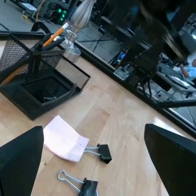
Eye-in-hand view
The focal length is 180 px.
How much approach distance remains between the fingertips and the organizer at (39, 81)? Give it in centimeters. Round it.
24

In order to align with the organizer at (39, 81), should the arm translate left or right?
left

